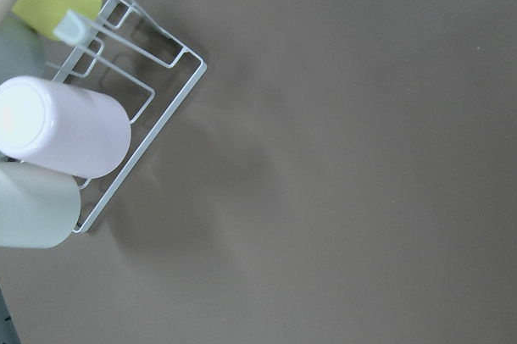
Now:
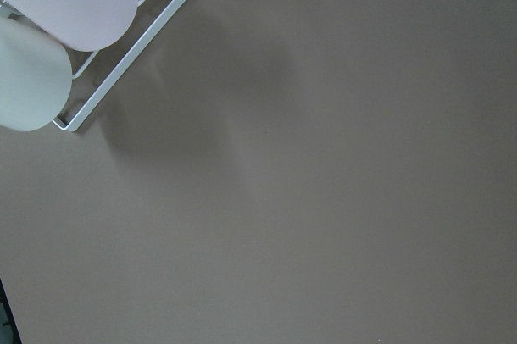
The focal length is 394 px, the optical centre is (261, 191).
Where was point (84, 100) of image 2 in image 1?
[93, 204]
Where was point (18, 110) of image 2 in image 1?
[38, 237]
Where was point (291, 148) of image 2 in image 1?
[275, 233]
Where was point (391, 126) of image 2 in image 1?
[359, 207]
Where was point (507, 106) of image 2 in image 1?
[459, 182]
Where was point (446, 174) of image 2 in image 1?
[413, 246]
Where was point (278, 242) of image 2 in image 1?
[271, 318]
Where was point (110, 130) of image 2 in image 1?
[117, 227]
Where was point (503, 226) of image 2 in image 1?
[470, 289]
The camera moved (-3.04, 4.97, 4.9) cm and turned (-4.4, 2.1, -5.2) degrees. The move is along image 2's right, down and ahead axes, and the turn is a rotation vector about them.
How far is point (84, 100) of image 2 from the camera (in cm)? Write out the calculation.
In image 1: (93, 204)
Lens distortion: small
With the camera's turn undone = (93, 204) rotated by (4.4, -2.1, 5.2) degrees = (76, 157)
Shift in y = 157 − 100 = 57 px
Pixels from centre = 157 − 191 = -34 px
Depth = (focal length × move down − pixels from centre × move ahead) / shift = (394 × 4.97 − (-34) × 4.9) / 57 = (1958.18 − (-166.6)) / 57 = 2124.78 / 57 = 37.3 cm
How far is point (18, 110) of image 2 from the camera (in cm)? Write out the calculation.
In image 1: (38, 237)
Lens distortion: small
With the camera's turn undone = (38, 237) rotated by (4.4, -2.1, 5.2) degrees = (18, 186)
Shift in y = 186 − 110 = 76 px
Pixels from centre = 186 − 191 = -5 px
Depth = (focal length × move down − pixels from centre × move ahead) / shift = (394 × 4.97 − (-5) × 4.9) / 76 = (1958.18 − (-24.5)) / 76 = 1982.68 / 76 = 26.1 cm
